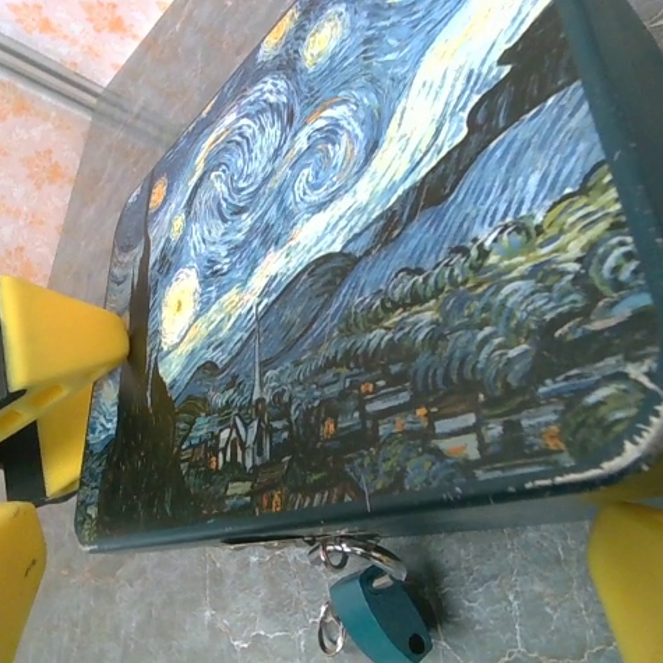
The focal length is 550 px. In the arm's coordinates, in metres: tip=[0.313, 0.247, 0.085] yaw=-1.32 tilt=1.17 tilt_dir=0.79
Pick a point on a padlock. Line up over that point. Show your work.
Padlock: pixel (378, 614)
Spot straight below the gripper: (316, 528)
Error right in the picture: about -0.035 m (measured parallel to the ground, though from here the point appears right of the landing spot)
Error up in the picture: about -0.015 m
Picture right, in the arm's axes = (cos(yaw), sin(yaw)) = (cos(-1.32), sin(-1.32)) = (0.248, -0.969)
Picture up, in the arm's axes = (-sin(yaw), cos(yaw)) = (0.969, 0.248)
Move = error right * picture right + error up * picture up = -0.035 * (0.248, -0.969) + (-0.015) * (0.969, 0.248) = (-0.023, 0.030) m
Target = tip + move = (0.313, 0.247) + (-0.023, 0.030) = (0.290, 0.277) m
Distance to move = sqrt((-0.023)^2 + 0.030^2) = 0.038 m
Lined up before the move (within 0.02 m)? 0.038 >= 0.02, so no
